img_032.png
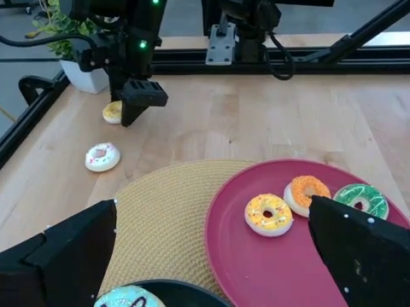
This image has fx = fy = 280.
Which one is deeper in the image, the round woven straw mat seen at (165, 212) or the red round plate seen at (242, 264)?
The round woven straw mat.
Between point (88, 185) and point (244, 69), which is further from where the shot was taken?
Point (244, 69).
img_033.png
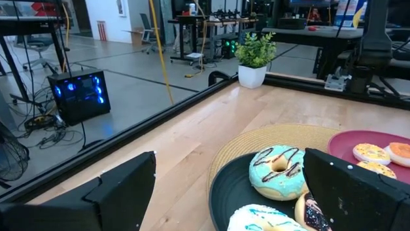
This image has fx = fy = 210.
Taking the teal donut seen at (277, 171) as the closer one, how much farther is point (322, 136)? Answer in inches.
5.4 in.
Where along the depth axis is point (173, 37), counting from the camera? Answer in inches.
203.8 in.
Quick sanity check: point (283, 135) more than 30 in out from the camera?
No.
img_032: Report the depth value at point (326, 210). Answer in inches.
3.8 in.
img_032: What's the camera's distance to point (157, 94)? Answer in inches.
14.5 in.
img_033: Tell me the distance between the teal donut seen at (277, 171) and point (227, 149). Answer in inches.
4.6 in.
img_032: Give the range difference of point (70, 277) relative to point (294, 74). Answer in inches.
-18.2 in.
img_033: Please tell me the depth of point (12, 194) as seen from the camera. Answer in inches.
10.4 in.
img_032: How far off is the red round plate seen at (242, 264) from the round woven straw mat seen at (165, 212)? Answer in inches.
4.2 in.
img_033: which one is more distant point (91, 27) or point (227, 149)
Point (91, 27).
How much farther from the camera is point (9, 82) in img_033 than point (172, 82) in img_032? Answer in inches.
107.9 in.
